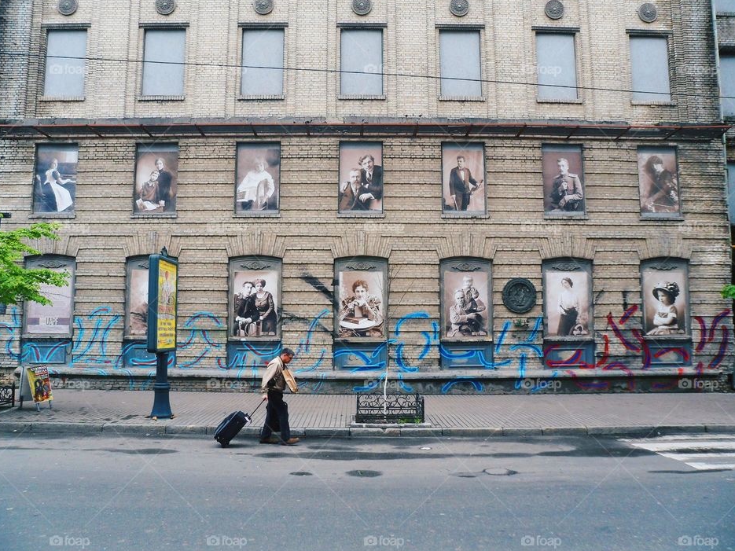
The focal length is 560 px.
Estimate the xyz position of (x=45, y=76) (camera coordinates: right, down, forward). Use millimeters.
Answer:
(-9878, -6097, 17096)

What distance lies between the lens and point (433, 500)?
21.5 ft

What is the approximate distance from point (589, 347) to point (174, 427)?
1162 centimetres

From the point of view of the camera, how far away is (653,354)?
1633 centimetres

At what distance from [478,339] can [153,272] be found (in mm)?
9017

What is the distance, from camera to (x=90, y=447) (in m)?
9.60

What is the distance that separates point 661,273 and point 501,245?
16.2ft

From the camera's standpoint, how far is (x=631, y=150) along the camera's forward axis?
16886mm

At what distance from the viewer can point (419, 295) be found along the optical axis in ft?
52.7

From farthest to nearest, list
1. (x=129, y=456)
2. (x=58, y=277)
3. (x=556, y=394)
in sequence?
(x=556, y=394) > (x=58, y=277) > (x=129, y=456)

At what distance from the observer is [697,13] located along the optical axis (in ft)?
57.2

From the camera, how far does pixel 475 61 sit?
55.9 ft

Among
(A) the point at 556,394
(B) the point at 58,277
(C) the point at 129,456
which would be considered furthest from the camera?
(A) the point at 556,394

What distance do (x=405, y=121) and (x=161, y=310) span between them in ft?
28.8

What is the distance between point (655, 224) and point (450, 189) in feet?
20.4

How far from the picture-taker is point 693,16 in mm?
17409

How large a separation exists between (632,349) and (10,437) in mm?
15553

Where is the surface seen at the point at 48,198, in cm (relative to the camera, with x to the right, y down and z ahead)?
(-956, -231, 1671)

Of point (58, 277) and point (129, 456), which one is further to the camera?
point (58, 277)

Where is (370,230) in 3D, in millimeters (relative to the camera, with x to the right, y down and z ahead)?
(94, -1306, 16233)

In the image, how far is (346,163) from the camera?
16593 mm

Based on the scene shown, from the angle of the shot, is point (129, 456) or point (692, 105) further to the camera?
point (692, 105)

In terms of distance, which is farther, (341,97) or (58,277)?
(341,97)
